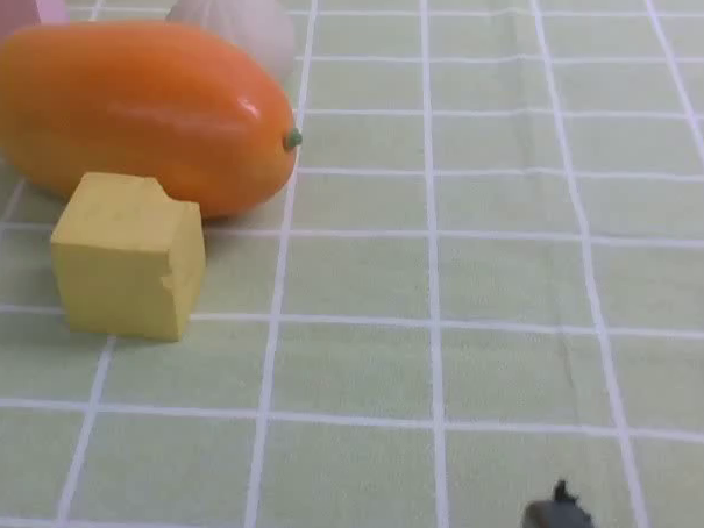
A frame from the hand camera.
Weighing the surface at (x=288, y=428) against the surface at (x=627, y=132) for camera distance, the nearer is the surface at (x=288, y=428).
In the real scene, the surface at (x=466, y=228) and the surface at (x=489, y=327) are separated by 5.1cm, point to point.
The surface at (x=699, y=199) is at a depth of 38.4cm.
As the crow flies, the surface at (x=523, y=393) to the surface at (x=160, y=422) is 10.7cm.
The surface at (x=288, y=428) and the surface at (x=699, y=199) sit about 17.6cm from each other.
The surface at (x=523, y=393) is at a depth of 31.4cm.
